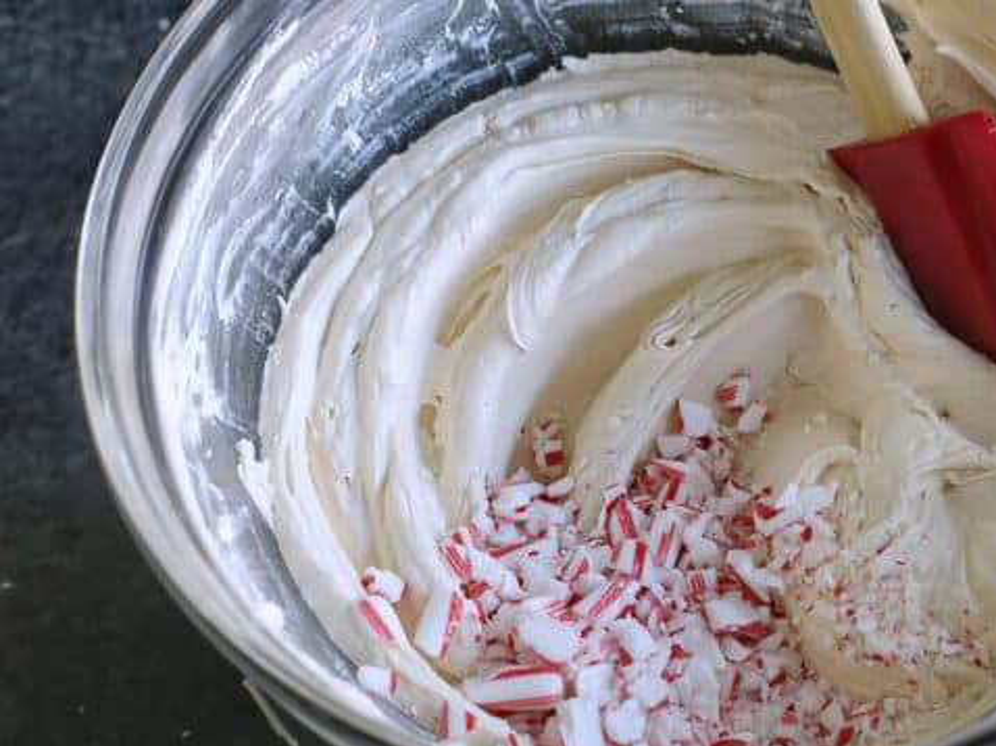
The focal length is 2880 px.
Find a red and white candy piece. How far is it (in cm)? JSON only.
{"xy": [517, 688], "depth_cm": 50.5}
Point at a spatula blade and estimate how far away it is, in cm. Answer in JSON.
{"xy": [972, 242], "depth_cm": 53.0}
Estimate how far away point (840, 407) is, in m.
0.546
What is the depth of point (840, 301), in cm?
54.5
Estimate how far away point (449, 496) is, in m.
0.537
